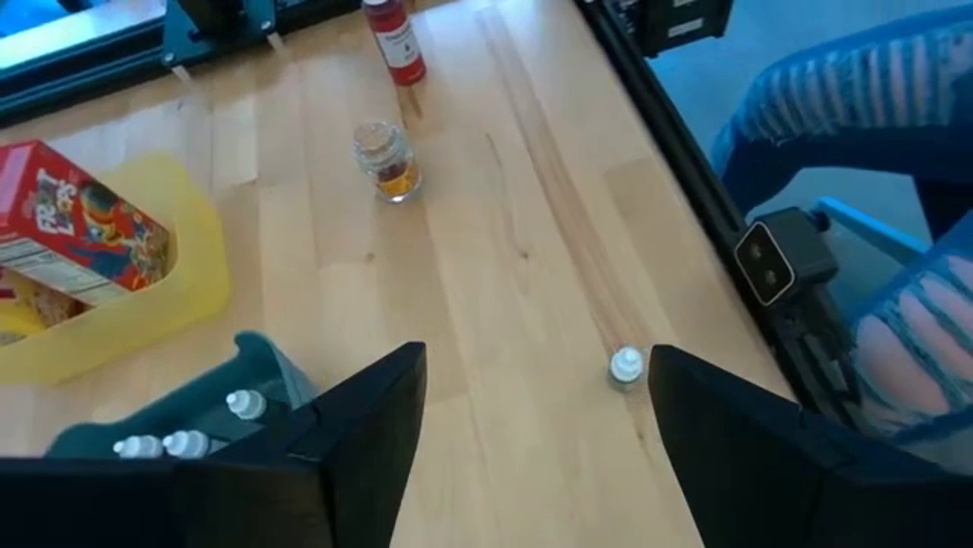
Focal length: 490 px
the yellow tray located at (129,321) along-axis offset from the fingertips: 22 cm
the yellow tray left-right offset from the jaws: Left 27 cm
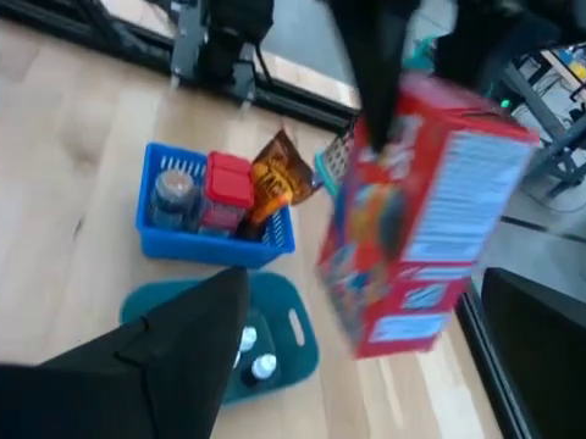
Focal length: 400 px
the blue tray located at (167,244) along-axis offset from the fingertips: 24 cm
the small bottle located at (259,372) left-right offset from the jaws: Left 7 cm
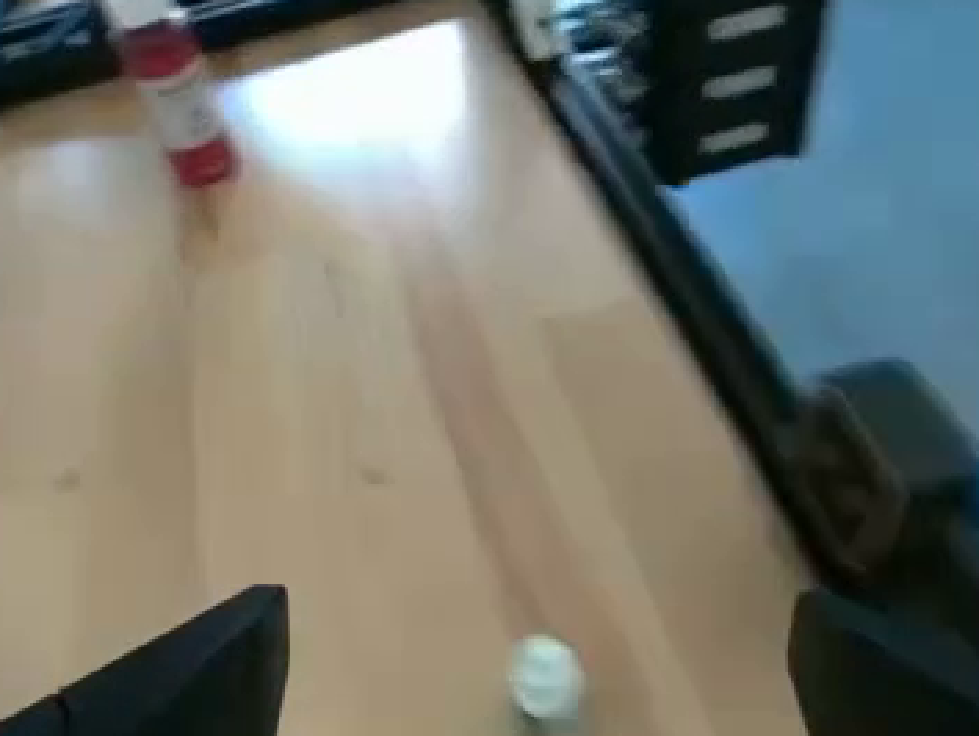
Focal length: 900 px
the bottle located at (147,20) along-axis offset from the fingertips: 34 cm
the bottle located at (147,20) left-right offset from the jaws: Left 15 cm
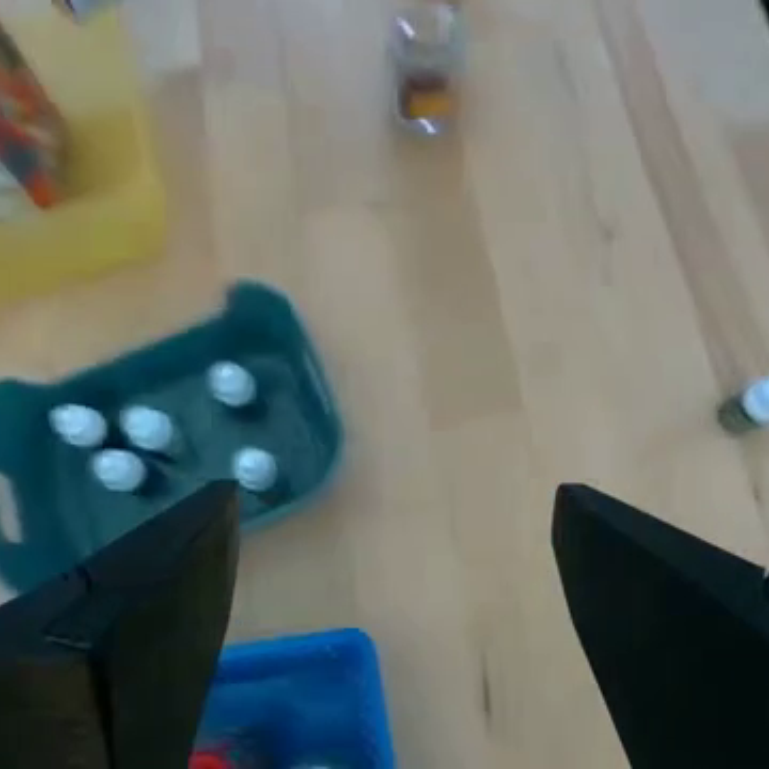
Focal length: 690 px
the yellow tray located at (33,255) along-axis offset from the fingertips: 25 cm
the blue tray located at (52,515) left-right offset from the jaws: Left 14 cm
